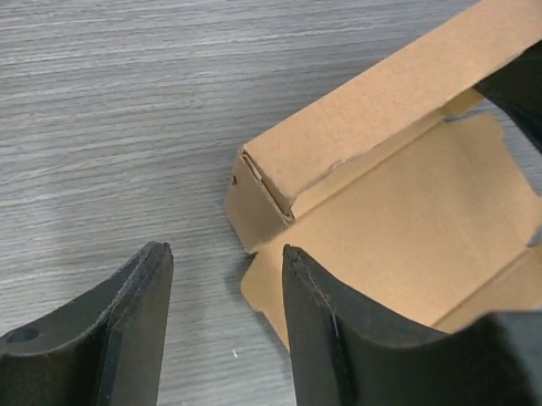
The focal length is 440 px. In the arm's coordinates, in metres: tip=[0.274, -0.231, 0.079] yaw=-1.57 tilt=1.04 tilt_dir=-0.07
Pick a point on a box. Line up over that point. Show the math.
Box: at (413, 203)
Where the gripper would land: (210, 262)
Offset right in the picture ≈ 0.103 m
Offset up in the picture ≈ 0.031 m
Picture right, in the arm's axes = (cos(yaw), sin(yaw)) = (cos(-1.57), sin(-1.57)) = (0.001, -1.000)
Picture up, in the arm's axes = (-sin(yaw), cos(yaw)) = (1.000, 0.001)
Move = offset right * picture right + offset up * picture up = 0.103 * (0.001, -1.000) + 0.031 * (1.000, 0.001) = (0.031, -0.103) m
Target = tip + move = (0.274, -0.231) + (0.031, -0.103) = (0.305, -0.334) m
Distance to move = sqrt(0.031^2 + (-0.103)^2) = 0.108 m
Lined up to begin with (within 0.02 m)? 0.108 >= 0.02, so no
